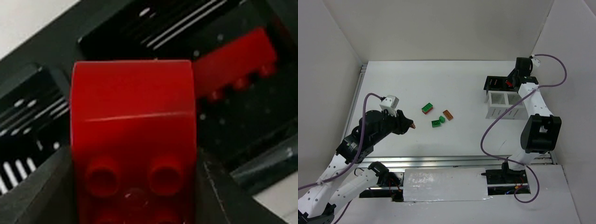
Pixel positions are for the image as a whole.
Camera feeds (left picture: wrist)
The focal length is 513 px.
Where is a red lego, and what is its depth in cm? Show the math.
Position in the image: (132, 159)
Opposite edges: (73, 160), (195, 160)
Apparent size = 195 - 73 = 122 px
Actual size ~ 3.2 cm
Depth = focal length * actual size / apparent size = 513 * 3.2 / 122 = 13.5 cm
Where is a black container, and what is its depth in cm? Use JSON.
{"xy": [55, 41], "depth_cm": 22.3}
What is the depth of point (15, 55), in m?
0.228
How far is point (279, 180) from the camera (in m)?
0.196
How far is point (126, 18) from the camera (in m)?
0.227
